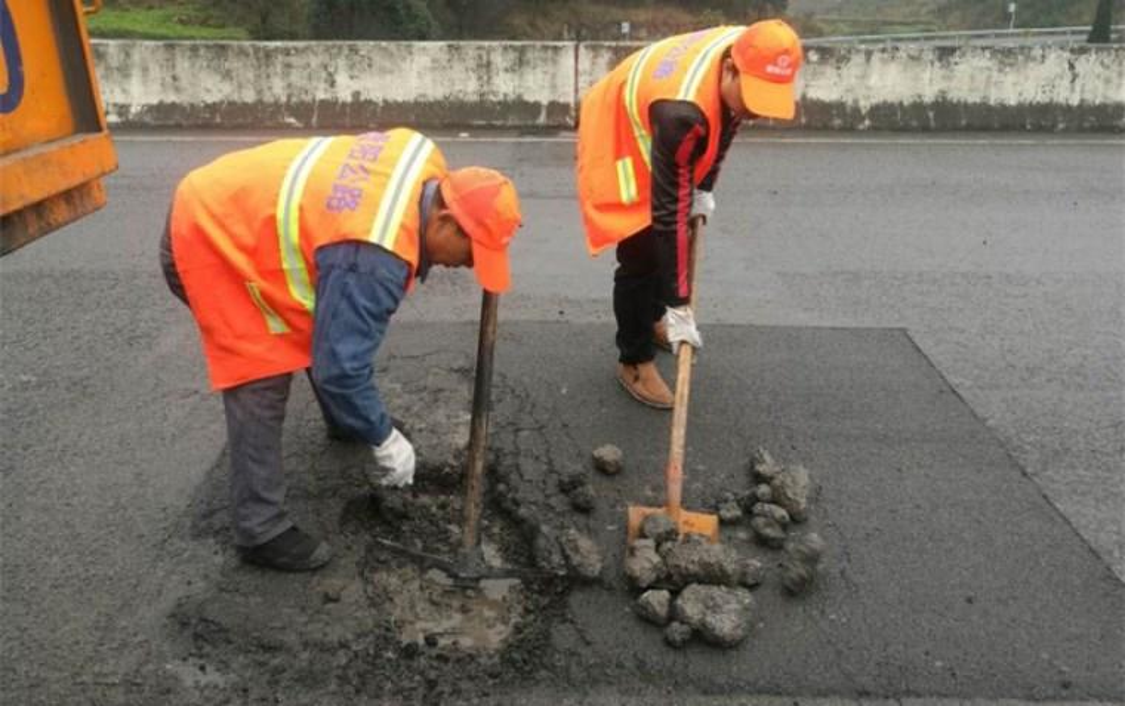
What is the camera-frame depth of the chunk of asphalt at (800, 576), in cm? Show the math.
Opposite edges: (779, 578), (816, 578)
Real span across the view ≈ 11.5 cm
Apparent span = 816 - 779 = 37 px
Focal length ≈ 930 px
Depth = focal length × real span / apparent span = 930 × 11.5 / 37 = 289.1 cm
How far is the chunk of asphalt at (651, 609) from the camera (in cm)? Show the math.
Opposite edges: (634, 605), (672, 605)
Real span across the view ≈ 11.2 cm
Apparent span = 672 - 634 = 38 px
Depth = focal length × real span / apparent span = 930 × 11.2 / 38 = 274.1 cm
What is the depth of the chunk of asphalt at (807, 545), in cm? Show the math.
Opposite edges: (784, 547), (825, 547)
Real span across the view ≈ 13.1 cm
Apparent span = 825 - 784 = 41 px
Depth = focal length × real span / apparent span = 930 × 13.1 / 41 = 297.1 cm
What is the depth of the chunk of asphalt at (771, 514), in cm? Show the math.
Opposite edges: (751, 508), (791, 522)
Real span across the view ≈ 14.4 cm
Apparent span = √((791 - 751)² + (522 - 508)²) = 42 px
Depth = focal length × real span / apparent span = 930 × 14.4 / 42 = 318.9 cm
